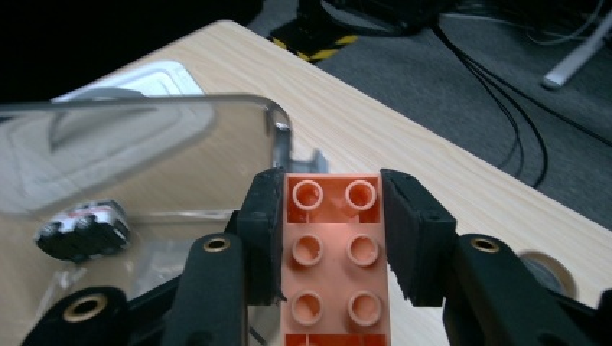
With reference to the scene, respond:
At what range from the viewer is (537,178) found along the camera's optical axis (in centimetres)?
106.9

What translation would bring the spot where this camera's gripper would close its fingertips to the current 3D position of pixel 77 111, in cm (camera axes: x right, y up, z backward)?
(-16.9, 5.0, -10.6)

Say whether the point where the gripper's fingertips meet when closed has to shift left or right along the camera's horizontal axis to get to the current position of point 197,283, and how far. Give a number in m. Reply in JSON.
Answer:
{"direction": "left", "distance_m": 0.029}

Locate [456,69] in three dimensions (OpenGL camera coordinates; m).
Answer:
(0.686, 0.467, -1.415)

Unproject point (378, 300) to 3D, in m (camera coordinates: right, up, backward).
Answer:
(0.020, -0.035, -0.086)

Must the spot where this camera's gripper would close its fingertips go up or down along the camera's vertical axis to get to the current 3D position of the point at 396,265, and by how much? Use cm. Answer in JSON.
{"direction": "down", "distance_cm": 1.9}

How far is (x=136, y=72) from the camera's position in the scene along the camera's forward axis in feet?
1.433

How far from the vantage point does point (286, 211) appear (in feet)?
0.315

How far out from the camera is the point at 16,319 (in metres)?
0.259

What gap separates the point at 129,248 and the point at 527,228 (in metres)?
0.368

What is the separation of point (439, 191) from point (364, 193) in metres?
0.246

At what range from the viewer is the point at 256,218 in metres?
0.072

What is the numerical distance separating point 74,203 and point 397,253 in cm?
35.6

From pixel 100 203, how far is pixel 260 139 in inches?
6.51

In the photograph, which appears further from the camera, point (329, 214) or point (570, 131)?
point (570, 131)

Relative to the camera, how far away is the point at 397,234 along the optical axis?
0.084 metres

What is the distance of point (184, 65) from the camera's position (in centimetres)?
45.5

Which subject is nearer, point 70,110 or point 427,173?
point 70,110

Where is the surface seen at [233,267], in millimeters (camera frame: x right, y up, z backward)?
(-14, -19, -62)

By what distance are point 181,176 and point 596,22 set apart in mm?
2021

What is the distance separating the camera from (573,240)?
0.917 feet

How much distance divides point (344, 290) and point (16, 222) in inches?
14.79

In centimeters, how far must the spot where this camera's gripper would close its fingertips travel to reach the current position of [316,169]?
8.5

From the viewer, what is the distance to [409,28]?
157.5 cm

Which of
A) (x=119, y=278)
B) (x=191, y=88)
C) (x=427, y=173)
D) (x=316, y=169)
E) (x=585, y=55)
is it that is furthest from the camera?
(x=585, y=55)

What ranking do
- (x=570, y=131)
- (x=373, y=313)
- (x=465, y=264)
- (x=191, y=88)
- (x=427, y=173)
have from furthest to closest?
(x=570, y=131) → (x=191, y=88) → (x=427, y=173) → (x=373, y=313) → (x=465, y=264)
